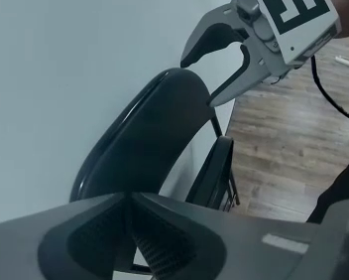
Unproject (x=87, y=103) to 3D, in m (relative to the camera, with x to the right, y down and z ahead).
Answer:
(-0.108, -0.045, 0.161)

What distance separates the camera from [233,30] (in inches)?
6.75

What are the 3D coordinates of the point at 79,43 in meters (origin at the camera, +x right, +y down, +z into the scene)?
(-0.106, -0.115, 0.128)

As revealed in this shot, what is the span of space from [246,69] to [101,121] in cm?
20.0

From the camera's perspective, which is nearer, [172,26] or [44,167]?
[44,167]

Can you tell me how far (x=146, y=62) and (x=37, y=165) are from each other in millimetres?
232

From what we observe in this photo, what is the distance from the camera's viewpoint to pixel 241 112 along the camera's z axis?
1333 millimetres

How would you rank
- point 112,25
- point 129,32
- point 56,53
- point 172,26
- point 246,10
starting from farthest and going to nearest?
point 172,26
point 129,32
point 112,25
point 246,10
point 56,53

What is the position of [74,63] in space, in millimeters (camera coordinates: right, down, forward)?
(-111, -89, 131)

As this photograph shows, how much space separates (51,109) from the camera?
0.123 metres

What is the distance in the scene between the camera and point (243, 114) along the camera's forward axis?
4.311 ft

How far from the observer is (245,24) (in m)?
0.155

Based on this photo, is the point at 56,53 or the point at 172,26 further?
the point at 172,26

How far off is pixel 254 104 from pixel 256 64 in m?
1.373

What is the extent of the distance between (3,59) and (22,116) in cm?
6.2

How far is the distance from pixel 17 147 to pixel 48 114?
50 mm

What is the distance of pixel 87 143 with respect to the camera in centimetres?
17.4

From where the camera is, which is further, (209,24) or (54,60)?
(209,24)

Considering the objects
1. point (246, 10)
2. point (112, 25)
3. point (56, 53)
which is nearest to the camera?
point (56, 53)

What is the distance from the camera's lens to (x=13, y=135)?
0.093m

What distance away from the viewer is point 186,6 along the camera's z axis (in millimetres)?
325

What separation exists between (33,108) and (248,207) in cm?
107.4

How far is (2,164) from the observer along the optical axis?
0.087 meters
